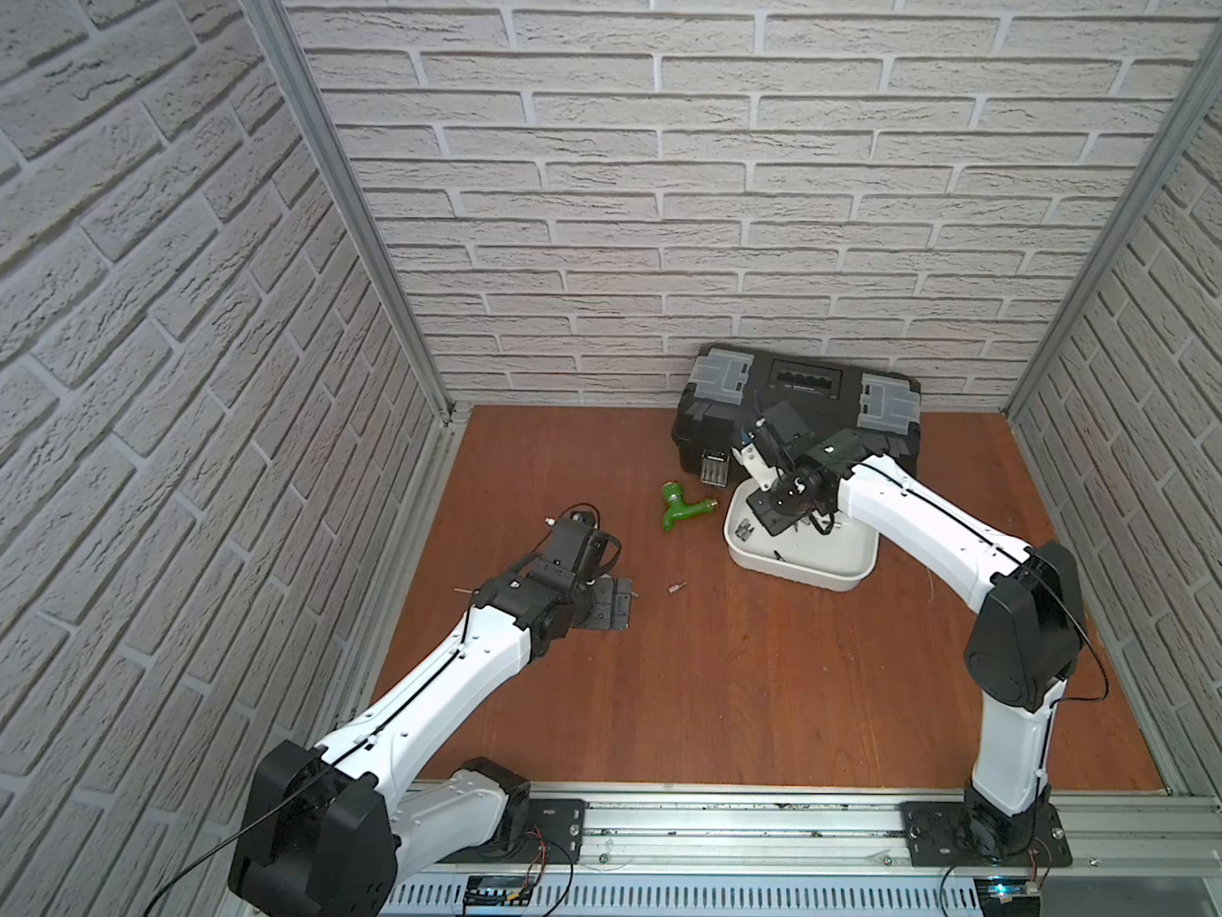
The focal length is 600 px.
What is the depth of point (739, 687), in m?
0.874
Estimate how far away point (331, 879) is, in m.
0.391
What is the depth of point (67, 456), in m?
0.512
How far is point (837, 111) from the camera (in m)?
0.829
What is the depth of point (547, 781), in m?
0.799
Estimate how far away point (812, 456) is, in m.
0.639
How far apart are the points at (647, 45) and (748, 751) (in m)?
0.942
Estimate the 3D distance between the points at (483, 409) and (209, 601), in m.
0.631
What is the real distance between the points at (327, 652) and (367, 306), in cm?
55.3
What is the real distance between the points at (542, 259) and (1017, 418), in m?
0.987
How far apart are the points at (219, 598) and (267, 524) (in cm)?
10.8
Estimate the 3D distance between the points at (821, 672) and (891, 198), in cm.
73.2
